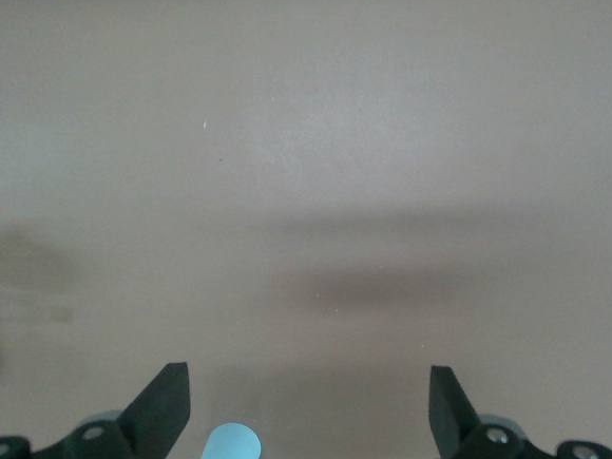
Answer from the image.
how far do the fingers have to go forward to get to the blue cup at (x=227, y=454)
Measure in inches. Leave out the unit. 12.7
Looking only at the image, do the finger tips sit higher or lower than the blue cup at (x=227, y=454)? higher
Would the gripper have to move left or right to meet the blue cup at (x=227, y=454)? left
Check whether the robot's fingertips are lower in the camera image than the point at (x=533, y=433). no
